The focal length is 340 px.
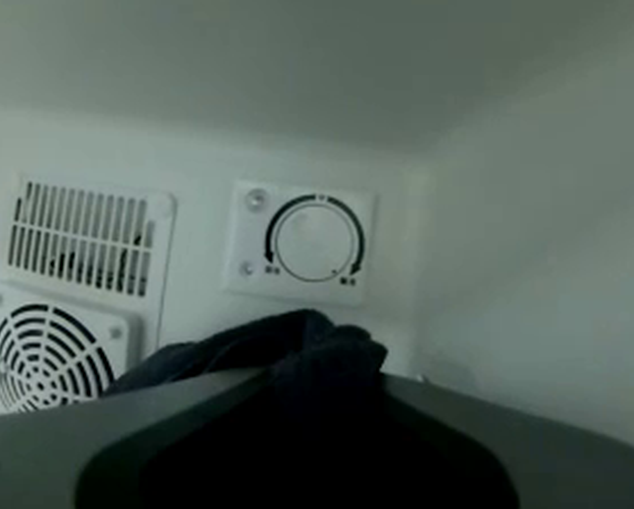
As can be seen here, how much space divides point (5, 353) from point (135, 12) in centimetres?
18.1

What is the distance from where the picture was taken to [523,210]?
0.08 m

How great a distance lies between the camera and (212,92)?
0.12 meters

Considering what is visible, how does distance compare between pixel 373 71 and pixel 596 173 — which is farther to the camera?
pixel 373 71

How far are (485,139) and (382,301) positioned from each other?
0.278 ft

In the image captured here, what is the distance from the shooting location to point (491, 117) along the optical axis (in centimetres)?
9.2

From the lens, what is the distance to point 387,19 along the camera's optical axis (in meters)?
0.07

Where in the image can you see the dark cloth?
(257, 362)

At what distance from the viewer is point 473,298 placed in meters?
0.11

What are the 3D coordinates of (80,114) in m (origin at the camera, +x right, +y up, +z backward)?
(-0.119, 0.067, -0.142)

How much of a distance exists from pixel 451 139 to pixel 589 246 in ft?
0.23

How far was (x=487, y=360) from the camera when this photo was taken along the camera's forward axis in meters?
0.10

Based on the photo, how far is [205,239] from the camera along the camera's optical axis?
0.505ft

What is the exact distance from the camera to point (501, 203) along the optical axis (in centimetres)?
9.4

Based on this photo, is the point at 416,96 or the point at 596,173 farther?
the point at 416,96

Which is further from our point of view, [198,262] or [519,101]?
[198,262]

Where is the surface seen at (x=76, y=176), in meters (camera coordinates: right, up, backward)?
(-0.122, 0.036, -0.148)

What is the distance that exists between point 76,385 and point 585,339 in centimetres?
19.5
